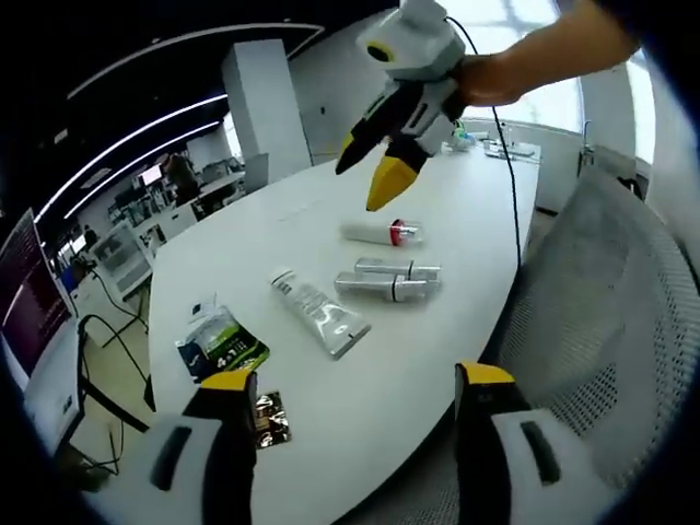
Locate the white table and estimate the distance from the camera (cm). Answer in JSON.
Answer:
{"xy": [459, 208], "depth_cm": 48.8}

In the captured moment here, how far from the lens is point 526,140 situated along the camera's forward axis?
151.4 cm

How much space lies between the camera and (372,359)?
0.234 m

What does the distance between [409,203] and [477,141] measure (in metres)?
1.314

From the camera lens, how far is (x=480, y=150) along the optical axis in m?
1.064

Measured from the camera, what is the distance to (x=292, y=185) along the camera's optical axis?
1.000 m

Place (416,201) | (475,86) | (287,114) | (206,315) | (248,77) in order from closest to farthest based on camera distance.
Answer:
(475,86), (206,315), (416,201), (248,77), (287,114)

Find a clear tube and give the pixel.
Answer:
[319,318]

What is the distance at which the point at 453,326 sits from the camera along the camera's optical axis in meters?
0.244

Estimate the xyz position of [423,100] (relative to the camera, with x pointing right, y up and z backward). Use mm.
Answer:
(58, 134, -149)

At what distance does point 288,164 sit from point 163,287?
2771 millimetres

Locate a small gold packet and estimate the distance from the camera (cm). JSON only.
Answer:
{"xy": [271, 417], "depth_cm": 18.9}

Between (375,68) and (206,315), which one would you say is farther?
(375,68)

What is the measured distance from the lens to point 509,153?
0.921 m

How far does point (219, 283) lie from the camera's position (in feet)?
1.374

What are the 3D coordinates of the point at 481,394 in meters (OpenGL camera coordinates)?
(0.054, -0.055, -0.074)

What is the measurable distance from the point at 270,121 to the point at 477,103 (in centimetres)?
305.2

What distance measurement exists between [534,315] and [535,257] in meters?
0.127

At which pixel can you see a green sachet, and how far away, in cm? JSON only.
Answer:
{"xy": [221, 345], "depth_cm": 27.7}

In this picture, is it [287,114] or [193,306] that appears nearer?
[193,306]

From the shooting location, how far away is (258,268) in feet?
1.423

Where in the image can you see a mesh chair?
(596, 318)

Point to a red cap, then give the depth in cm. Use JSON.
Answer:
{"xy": [396, 233], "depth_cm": 38.7}
